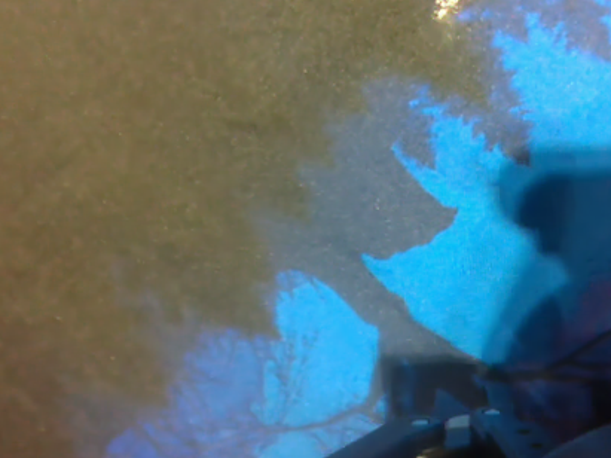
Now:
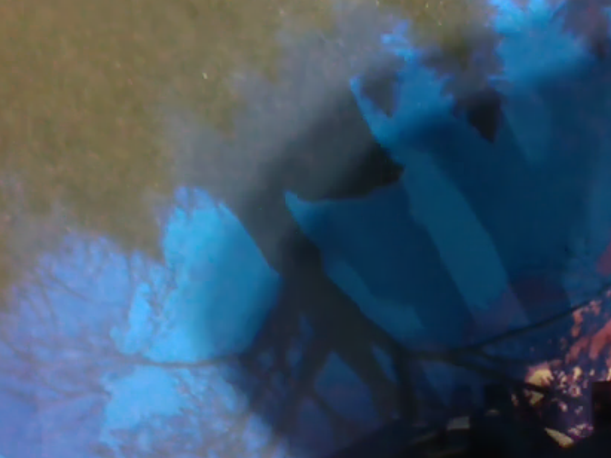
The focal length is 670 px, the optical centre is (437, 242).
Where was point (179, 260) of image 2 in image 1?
[292, 335]
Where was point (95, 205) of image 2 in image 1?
[216, 304]
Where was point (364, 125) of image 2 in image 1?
[414, 181]
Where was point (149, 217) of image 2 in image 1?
[259, 304]
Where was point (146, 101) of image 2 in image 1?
[235, 209]
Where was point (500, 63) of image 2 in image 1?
[518, 95]
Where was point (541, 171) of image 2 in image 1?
[585, 180]
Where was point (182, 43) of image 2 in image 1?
[251, 155]
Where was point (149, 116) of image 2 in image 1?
[240, 221]
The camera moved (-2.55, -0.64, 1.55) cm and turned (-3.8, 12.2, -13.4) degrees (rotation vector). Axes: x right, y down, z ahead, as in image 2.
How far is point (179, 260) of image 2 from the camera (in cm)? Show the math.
Match in image 1: (292, 335)
Lens distortion: small
Without the rotation = (292, 335) rotated by (3.8, -12.2, 13.4) degrees = (121, 240)
Disparity in x = 121 - 179 = -58 px
Pixels from centre = 121 - 437 = -316 px
Depth = (focal length * move right - pixels from centre * move ahead) / disparity = (670 * (-2.55) - (-316) * 1.55) / (-58) = (-1708.5 - (-489.8)) / (-58) = -1218.7 / (-58) = 21.0 cm
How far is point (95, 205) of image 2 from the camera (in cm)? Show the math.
Match in image 1: (216, 304)
Lens distortion: small
Without the rotation = (216, 304) rotated by (3.8, -12.2, 13.4) degrees = (41, 188)
Disparity in x = 41 - 95 = -54 px
Pixels from centre = 41 - 437 = -396 px
Depth = (focal length * move right - pixels from centre * move ahead) / disparity = (670 * (-2.55) - (-396) * 1.55) / (-54) = (-1708.5 - (-613.8)) / (-54) = -1094.7 / (-54) = 20.3 cm
